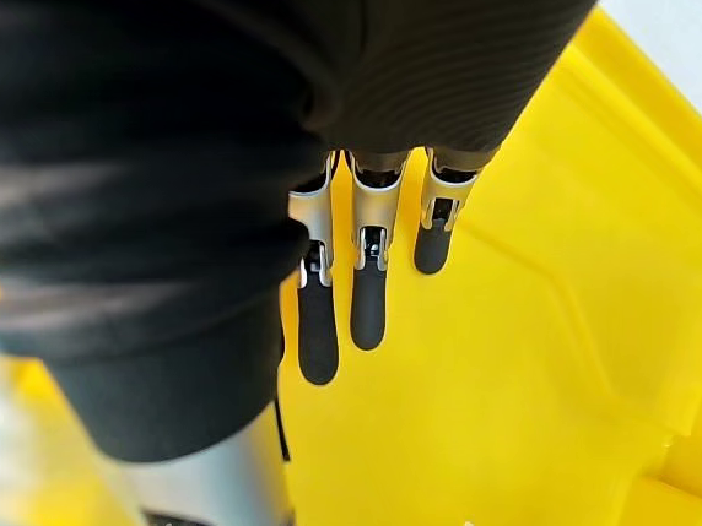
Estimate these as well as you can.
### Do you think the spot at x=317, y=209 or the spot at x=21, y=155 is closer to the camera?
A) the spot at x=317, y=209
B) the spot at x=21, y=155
B) the spot at x=21, y=155

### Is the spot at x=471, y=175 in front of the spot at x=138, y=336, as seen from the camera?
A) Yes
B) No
B) No

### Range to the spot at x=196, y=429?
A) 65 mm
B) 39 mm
A) 65 mm

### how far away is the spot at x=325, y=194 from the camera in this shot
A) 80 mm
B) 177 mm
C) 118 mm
C) 118 mm

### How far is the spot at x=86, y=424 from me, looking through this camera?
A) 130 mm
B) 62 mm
B) 62 mm

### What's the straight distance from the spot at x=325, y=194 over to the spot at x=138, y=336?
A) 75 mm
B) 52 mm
A) 75 mm

